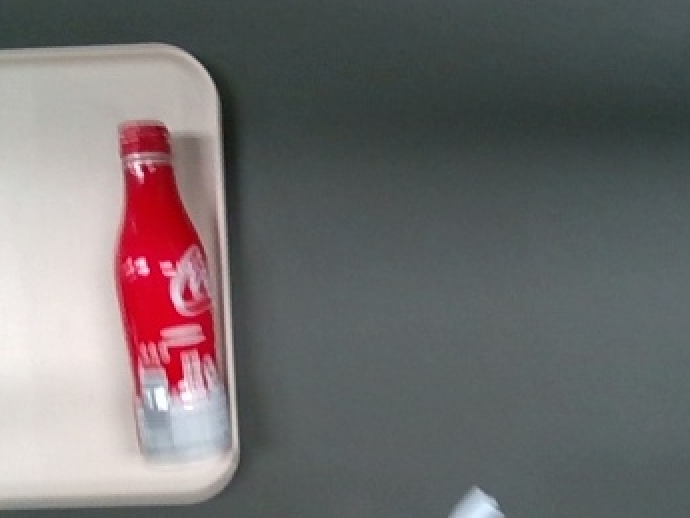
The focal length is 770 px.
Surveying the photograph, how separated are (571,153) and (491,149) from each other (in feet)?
0.161

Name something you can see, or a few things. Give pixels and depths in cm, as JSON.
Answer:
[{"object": "tiny white scrap", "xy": [475, 517], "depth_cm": 47.4}]

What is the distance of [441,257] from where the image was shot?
473mm

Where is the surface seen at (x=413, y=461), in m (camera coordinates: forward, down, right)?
(0.474, 0.127, 0.043)

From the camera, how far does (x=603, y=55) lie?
471mm

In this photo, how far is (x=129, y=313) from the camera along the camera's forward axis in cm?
44.2

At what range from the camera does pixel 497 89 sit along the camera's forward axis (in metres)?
0.472

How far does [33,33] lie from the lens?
1.549 feet

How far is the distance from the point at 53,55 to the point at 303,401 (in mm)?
255

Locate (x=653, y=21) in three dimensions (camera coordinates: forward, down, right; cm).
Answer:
(47.1, -14.3, 18.6)

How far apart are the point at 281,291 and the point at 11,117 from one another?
0.628 ft

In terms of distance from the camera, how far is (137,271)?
17.23 inches

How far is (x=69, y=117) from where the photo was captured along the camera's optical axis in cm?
47.3

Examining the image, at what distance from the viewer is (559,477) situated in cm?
47.4

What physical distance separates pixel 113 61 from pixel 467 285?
25.1 cm
